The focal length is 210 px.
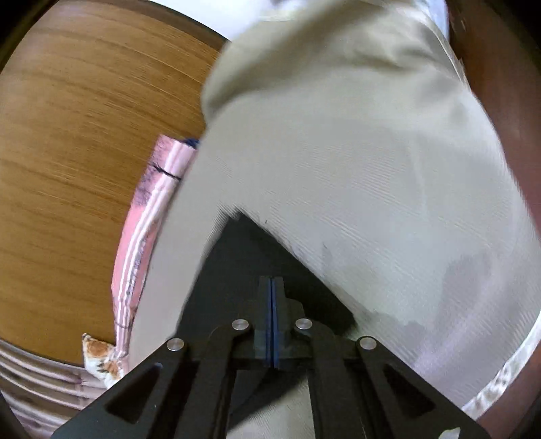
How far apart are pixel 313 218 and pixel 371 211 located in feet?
0.173

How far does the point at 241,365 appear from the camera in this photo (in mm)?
65

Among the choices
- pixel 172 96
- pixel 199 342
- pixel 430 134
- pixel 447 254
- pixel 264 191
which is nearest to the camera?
pixel 199 342

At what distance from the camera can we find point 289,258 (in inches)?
7.15

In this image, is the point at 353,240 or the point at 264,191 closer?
the point at 353,240

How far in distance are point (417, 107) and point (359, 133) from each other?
70 mm

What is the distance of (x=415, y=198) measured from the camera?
11.6 cm

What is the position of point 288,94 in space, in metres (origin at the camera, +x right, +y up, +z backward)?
(0.031, 0.214, -0.282)

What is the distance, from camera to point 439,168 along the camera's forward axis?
0.345 feet

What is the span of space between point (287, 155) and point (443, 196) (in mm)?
167

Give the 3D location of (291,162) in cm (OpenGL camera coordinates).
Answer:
(2.4, 7.1, -21.6)

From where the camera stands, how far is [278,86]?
1.114ft

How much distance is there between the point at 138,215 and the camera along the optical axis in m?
0.490

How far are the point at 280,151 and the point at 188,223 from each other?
9.40 inches

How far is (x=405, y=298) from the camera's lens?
10.5 centimetres

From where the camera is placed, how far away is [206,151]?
427mm

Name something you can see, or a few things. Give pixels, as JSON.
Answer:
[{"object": "pants", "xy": [243, 256]}]

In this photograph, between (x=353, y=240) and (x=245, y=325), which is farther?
(x=353, y=240)
